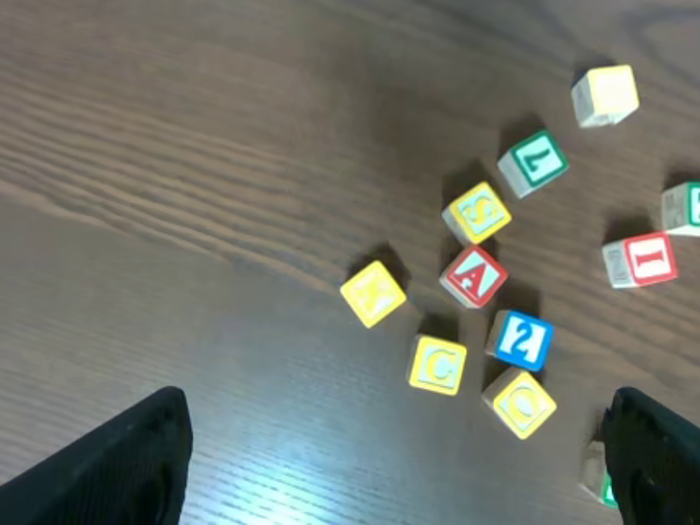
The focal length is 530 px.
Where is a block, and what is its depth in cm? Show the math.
Position in the image: (605, 98)
Endpoints: (573, 102), (635, 90)
Apparent span = √((635 − 573)² + (102 − 90)²) = 63 px
Physical span ≈ 4.1 cm
Distance from the camera = focal length × physical span / apparent span = 530 × 4.1 / 63 = 34.5 cm
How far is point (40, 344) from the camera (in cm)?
33.8
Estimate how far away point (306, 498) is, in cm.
33.4
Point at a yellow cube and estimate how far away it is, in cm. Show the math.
Position in the image: (439, 363)
Endpoints: (432, 390), (442, 340)
Apparent span = √((442 − 432)² + (390 − 340)²) = 51 px
Physical span ≈ 3.0 cm
Distance from the camera = focal length × physical span / apparent span = 530 × 3.0 / 51 = 31.2 cm
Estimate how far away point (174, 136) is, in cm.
36.3
